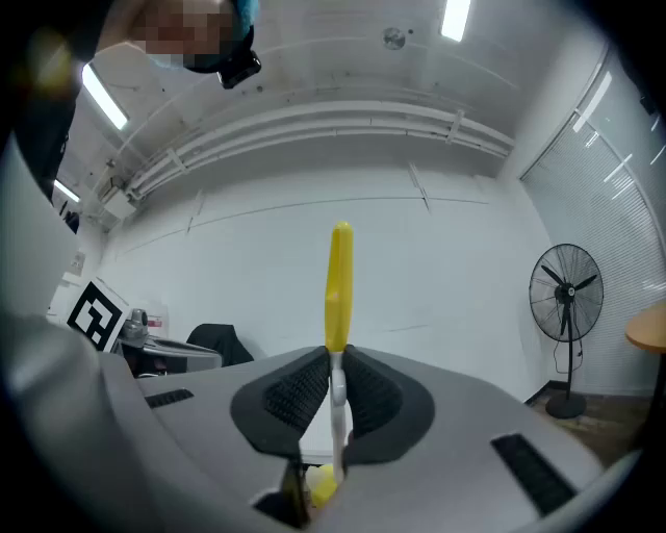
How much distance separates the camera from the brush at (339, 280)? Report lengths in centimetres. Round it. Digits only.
9
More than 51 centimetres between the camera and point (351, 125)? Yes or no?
Yes.
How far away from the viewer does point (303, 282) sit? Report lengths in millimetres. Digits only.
1140
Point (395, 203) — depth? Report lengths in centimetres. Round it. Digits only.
134
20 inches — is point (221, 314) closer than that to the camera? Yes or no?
No.
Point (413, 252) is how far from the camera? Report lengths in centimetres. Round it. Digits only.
117
